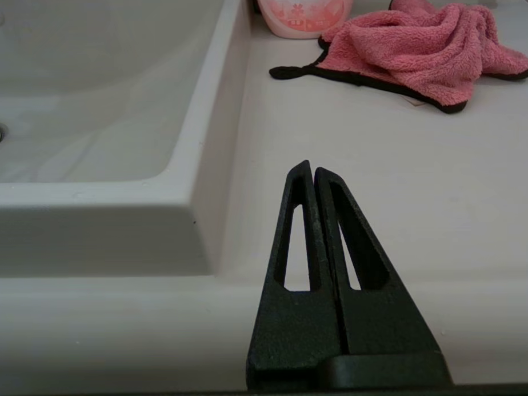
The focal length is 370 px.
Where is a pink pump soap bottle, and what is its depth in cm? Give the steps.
Position in the image: (304, 7)
Endpoints: (261, 12), (350, 12)
Size in pixels = 350 - 261 = 89 px
Real size ≈ 9.5 cm
Depth = focal length · real size / size in pixels = 370 · 9.5 / 89 = 39.5 cm
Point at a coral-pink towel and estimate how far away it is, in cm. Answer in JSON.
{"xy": [420, 47], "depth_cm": 29.8}
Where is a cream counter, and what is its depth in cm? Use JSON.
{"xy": [436, 172], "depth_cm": 25.2}
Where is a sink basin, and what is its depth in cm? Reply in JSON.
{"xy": [93, 99], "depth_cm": 41.5}
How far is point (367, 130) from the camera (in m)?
0.29
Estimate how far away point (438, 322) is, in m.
0.17
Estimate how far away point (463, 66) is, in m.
0.29
